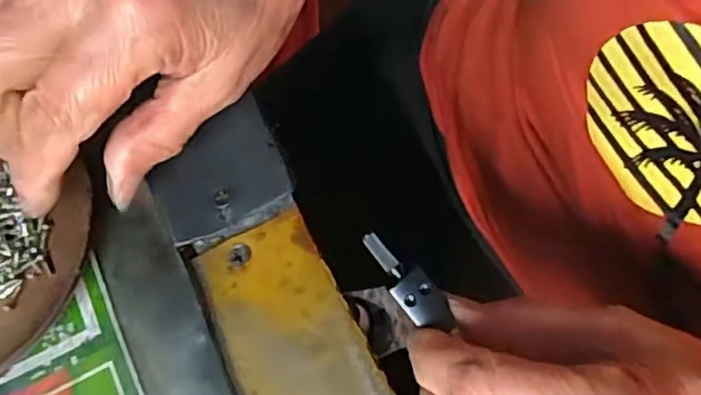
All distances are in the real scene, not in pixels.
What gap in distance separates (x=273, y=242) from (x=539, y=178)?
14.2cm

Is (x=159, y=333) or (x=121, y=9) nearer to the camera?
(x=121, y=9)

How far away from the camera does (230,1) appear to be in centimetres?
20.8

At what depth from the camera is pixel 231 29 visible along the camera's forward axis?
21.1cm

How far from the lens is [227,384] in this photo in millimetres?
229

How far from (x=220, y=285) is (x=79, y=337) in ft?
0.173

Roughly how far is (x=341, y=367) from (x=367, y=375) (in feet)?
0.036

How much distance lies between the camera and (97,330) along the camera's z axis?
23.5cm

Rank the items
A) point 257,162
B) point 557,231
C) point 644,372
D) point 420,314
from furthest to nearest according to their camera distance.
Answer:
point 557,231, point 257,162, point 420,314, point 644,372

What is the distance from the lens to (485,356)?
0.606 feet

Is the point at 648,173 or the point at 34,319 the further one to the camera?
the point at 648,173

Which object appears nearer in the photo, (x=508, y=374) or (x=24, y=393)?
(x=508, y=374)

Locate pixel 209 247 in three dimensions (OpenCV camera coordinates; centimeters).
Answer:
(-5.3, 1.9, 24.6)

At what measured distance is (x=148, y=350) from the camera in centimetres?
23.0

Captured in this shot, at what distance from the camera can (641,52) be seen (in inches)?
9.14

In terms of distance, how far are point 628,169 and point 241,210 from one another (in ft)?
0.511

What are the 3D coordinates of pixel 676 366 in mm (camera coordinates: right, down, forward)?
(91, 47, 184)

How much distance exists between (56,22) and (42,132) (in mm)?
32

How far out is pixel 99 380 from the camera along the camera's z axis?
0.759ft

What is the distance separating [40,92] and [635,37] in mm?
197

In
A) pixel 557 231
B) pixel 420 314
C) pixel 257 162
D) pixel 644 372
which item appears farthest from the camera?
pixel 557 231

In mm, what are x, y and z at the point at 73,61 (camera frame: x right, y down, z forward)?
(-79, -39, 187)

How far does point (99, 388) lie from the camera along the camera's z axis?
23.1 centimetres
